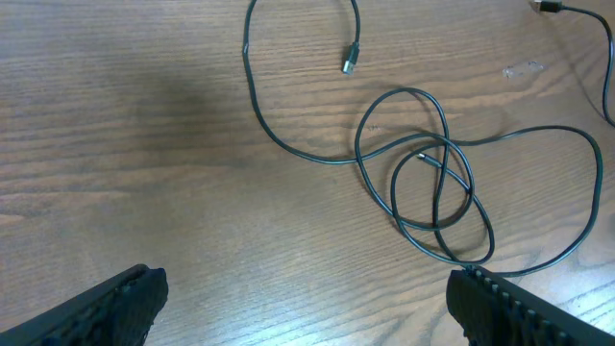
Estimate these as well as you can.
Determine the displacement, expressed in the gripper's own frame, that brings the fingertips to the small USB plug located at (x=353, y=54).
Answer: right by 0.049 metres, up by 0.038 metres, forward by 0.303 metres
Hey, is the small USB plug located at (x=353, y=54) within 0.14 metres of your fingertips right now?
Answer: no
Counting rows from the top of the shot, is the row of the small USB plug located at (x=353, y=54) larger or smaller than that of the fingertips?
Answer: smaller
